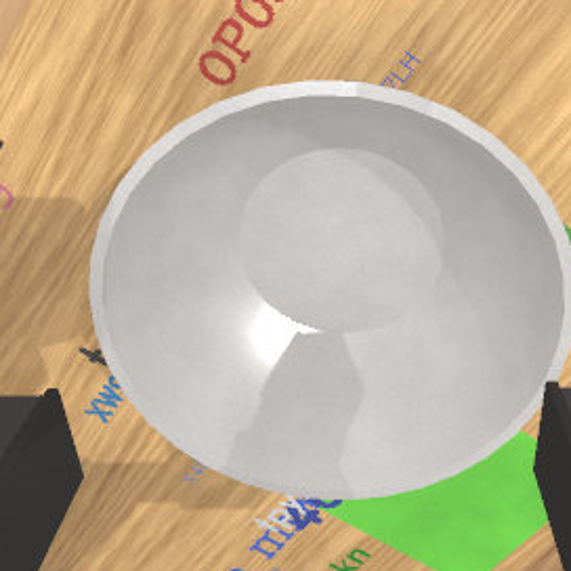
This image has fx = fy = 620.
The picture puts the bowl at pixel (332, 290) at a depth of 19 centimeters.
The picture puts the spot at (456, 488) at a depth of 23 centimeters.
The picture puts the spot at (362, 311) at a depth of 19 centimeters.
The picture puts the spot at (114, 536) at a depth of 26 centimeters.
